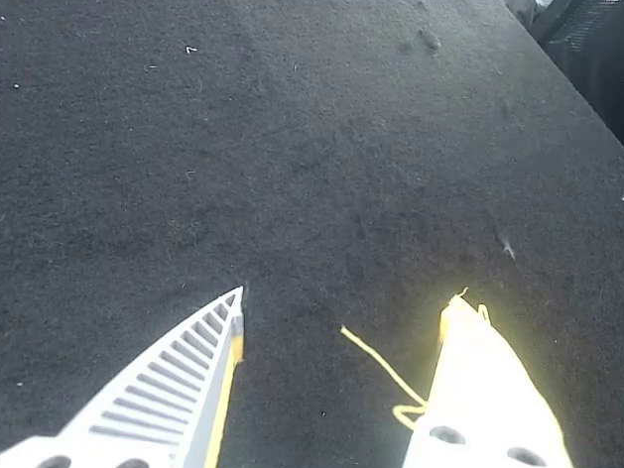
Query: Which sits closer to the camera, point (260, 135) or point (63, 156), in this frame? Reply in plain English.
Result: In the depth comparison of point (260, 135) and point (63, 156), the closer one is point (63, 156).
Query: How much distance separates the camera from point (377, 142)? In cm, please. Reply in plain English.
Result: The distance between the lens and point (377, 142) is 29.7 cm.
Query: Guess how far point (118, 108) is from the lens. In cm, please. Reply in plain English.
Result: The scene depth at point (118, 108) is 24.0 cm.
